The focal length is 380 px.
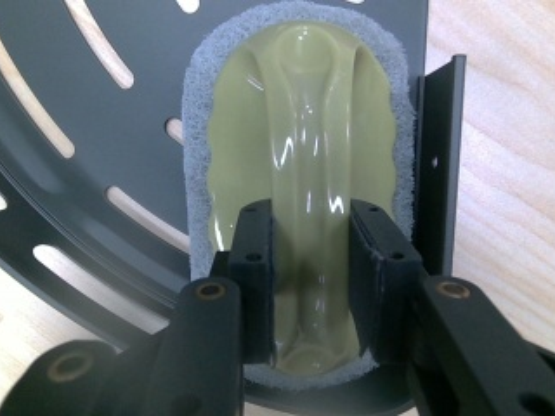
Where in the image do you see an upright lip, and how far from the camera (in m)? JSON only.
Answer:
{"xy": [439, 163], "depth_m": 0.125}

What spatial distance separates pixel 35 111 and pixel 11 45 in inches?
1.11

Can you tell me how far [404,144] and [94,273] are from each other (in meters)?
0.140

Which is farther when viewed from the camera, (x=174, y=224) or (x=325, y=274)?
(x=174, y=224)

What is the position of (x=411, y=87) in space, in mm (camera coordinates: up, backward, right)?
(44, -138, 49)

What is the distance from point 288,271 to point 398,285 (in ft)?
0.090

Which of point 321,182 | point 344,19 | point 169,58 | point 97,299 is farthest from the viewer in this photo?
point 97,299

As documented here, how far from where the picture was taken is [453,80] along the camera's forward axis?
0.367 feet

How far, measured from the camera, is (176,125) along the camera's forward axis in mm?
159

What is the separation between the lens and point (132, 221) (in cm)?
16.6

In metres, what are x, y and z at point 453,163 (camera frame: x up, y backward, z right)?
(0.014, -0.116, 0.054)

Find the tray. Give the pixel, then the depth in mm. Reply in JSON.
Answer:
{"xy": [82, 85], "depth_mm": 158}

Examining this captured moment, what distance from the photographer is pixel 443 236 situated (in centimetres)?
12.3

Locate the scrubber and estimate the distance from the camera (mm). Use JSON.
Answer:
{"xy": [299, 111], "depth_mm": 93}

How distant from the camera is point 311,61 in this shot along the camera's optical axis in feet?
0.309

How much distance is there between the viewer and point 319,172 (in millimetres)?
93

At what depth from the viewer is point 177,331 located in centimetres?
6.0

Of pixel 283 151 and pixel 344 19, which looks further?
pixel 344 19

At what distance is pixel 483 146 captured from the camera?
0.151 metres

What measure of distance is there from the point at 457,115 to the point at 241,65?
0.065 m
